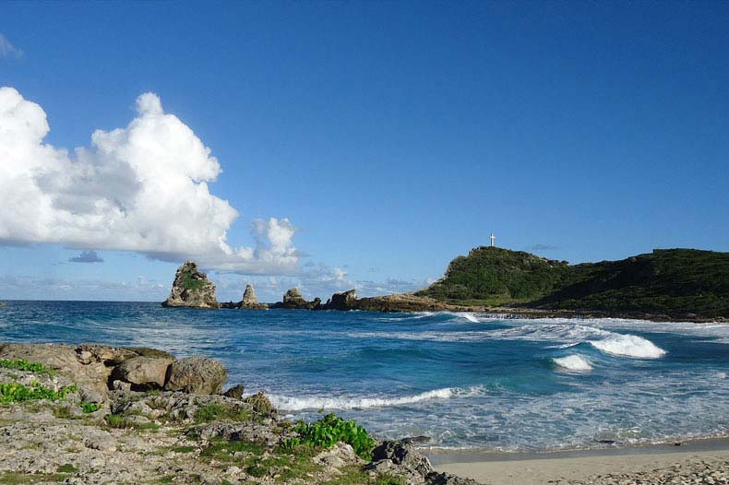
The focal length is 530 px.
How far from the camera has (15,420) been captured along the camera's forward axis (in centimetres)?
948

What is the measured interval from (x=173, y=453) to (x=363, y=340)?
36.9 metres

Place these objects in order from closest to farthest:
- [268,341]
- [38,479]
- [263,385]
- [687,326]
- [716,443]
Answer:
[38,479] → [716,443] → [263,385] → [268,341] → [687,326]

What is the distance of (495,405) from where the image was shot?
17453 millimetres

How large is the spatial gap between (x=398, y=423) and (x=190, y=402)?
593 cm

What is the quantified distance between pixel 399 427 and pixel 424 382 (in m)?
8.13

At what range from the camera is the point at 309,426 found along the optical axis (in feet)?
31.9

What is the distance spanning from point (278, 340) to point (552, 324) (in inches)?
1414

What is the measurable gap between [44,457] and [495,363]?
2403 centimetres

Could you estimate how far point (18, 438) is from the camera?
330 inches

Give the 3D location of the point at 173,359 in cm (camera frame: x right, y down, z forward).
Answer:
(-677, 413, 1862)

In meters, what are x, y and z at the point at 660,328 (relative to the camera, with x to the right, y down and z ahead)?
(31.69, 9.25, 56.47)

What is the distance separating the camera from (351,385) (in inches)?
851

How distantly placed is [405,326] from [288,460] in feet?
205

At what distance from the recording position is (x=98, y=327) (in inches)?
2163

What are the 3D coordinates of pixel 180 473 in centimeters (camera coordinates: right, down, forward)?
(-265, 333, 759)

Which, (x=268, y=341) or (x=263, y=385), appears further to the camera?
(x=268, y=341)

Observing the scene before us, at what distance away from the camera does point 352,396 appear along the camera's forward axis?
19.1 meters

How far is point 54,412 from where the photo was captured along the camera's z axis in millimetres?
10336

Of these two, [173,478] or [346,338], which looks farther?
[346,338]

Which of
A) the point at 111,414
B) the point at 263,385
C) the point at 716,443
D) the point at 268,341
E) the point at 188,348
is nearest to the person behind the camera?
the point at 111,414

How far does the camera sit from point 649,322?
6750 cm

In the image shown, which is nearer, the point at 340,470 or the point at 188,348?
the point at 340,470
